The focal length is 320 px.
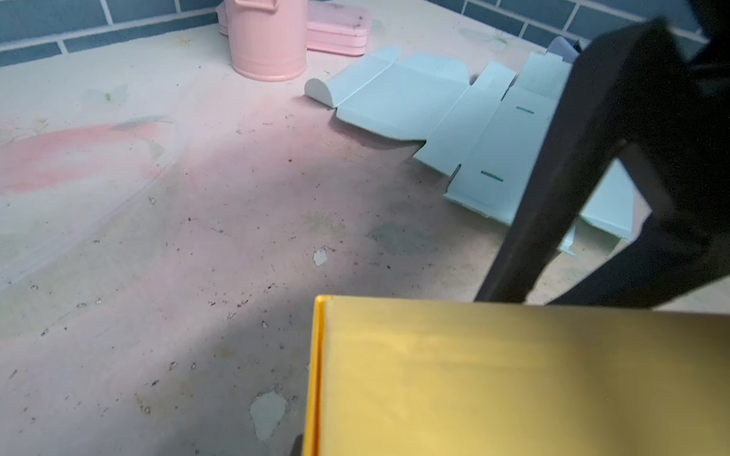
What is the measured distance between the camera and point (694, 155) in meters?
0.085

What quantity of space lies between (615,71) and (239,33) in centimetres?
36.9

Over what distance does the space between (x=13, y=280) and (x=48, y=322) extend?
43 millimetres

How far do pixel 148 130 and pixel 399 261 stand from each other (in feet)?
0.846

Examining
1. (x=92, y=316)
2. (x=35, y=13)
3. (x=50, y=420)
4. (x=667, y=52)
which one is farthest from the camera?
(x=35, y=13)

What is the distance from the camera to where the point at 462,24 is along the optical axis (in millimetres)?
611

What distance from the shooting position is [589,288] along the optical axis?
10.0 centimetres

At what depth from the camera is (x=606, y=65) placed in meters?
0.082

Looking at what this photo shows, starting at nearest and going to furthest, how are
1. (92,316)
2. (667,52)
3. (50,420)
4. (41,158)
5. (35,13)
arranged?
(667,52)
(50,420)
(92,316)
(41,158)
(35,13)

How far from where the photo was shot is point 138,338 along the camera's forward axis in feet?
0.524

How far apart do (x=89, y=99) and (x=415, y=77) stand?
14.29 inches

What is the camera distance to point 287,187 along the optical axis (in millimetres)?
264

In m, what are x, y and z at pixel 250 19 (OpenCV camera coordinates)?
(-0.121, -0.199, 0.337)

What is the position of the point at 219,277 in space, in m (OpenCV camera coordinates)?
(-0.096, 0.031, 0.195)

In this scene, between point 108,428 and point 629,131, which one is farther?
point 108,428

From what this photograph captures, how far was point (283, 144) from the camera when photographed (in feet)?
0.992

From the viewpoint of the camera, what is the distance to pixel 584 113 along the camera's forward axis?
0.270 ft

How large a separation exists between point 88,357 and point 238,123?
23.1 cm

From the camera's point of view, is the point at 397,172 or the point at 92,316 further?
the point at 397,172

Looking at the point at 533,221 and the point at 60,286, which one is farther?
the point at 60,286

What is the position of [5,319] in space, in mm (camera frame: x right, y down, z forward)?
(-207, 47, 151)

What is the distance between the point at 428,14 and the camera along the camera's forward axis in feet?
2.031

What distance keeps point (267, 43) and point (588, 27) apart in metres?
0.532
